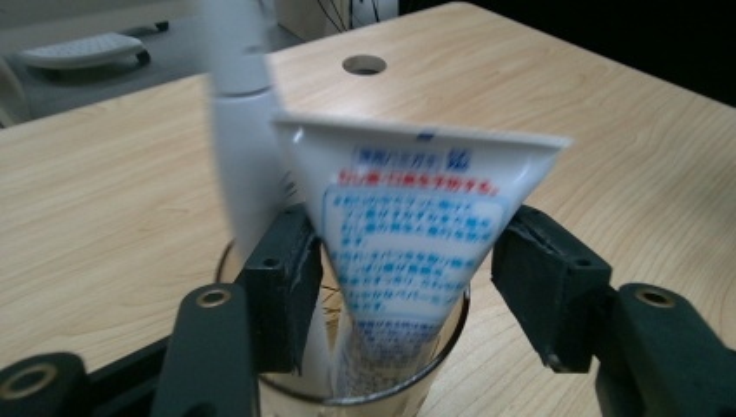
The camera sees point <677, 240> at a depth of 25.6 centimeters.
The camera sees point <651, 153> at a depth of 32.1 centimeters.
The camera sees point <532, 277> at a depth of 8.1 centimeters.
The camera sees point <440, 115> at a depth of 35.3 centimeters.
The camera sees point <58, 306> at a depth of 21.3 centimeters.
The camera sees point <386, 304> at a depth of 8.7 centimeters.
